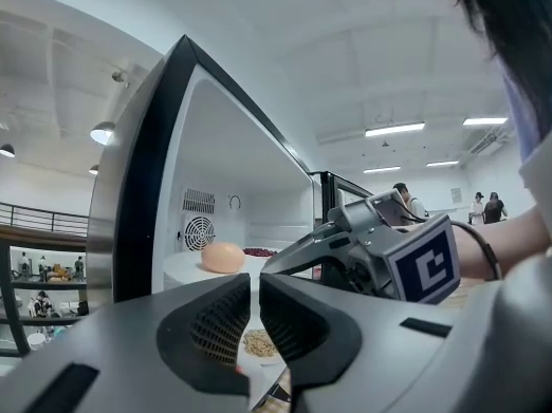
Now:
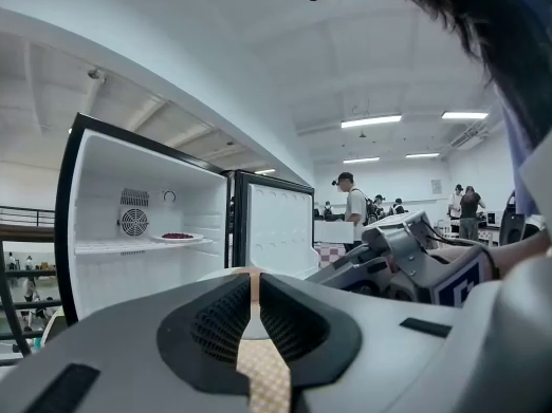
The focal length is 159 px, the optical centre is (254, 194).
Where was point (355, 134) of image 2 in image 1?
[378, 143]
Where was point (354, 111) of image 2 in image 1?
[378, 120]
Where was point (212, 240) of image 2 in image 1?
hidden
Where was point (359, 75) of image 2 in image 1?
[381, 83]
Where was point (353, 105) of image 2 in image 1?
[377, 113]
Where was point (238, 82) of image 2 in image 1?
[266, 90]
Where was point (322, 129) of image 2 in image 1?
[343, 138]
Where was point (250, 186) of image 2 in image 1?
[339, 192]
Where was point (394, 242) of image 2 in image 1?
moved
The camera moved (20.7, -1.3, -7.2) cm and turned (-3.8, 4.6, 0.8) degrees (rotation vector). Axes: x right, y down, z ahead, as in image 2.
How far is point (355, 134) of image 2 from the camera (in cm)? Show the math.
Same point in image 1: (378, 143)
Lens distortion: too large to triangulate
Depth by eye ≈ 412.4 cm
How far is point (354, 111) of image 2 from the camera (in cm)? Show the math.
Same point in image 1: (378, 120)
Lens distortion: too large to triangulate
Depth by eye ≈ 329.0 cm
